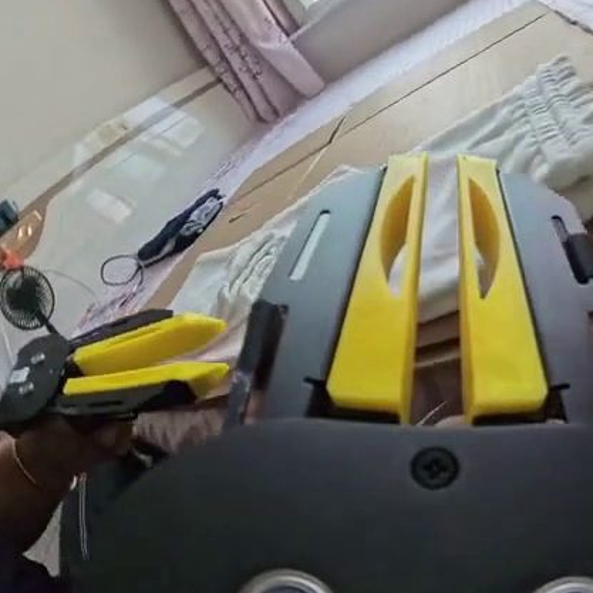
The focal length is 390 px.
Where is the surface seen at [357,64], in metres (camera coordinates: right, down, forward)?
(0.466, -2.055, 3.141)

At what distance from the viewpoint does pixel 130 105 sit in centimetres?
295.4

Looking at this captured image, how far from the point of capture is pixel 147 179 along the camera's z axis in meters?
2.89

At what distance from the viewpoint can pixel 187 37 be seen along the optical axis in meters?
3.48

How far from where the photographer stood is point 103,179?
8.718ft

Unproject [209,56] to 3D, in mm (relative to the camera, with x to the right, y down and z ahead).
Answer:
(-984, -2204, 3441)

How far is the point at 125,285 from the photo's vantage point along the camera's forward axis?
2.21 meters

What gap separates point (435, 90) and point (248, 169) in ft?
5.18

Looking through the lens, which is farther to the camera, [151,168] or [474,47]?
[151,168]

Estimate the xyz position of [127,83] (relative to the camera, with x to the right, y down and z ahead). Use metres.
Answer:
(-1.536, -1.608, 2.974)

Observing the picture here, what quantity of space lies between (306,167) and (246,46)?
259.6cm

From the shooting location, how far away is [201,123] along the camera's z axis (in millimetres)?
3361

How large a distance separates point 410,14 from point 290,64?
1190mm

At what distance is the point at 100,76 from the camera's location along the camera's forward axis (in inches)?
110.79

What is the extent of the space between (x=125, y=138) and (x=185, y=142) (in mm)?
539

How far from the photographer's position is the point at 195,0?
3.10 metres

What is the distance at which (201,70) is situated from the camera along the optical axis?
3510 mm

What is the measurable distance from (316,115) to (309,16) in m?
1.65

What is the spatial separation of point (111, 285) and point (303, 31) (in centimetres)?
268.3
